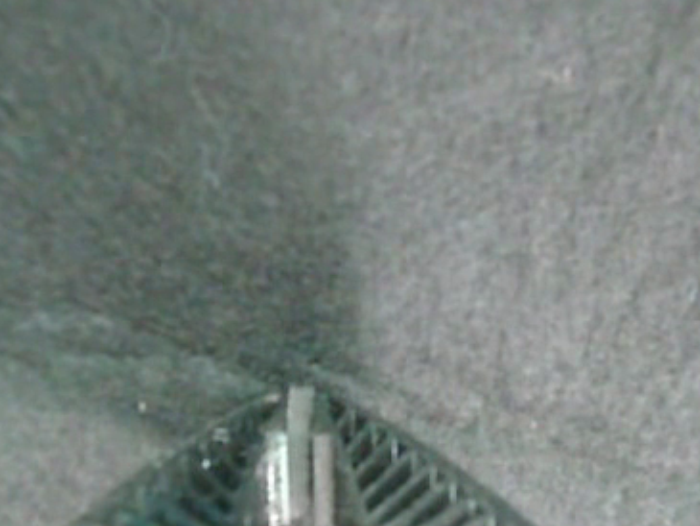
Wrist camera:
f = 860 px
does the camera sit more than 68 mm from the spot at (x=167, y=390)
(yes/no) Yes.
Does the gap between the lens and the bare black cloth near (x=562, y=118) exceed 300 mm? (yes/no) No.
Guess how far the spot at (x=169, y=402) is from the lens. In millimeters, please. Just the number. 159
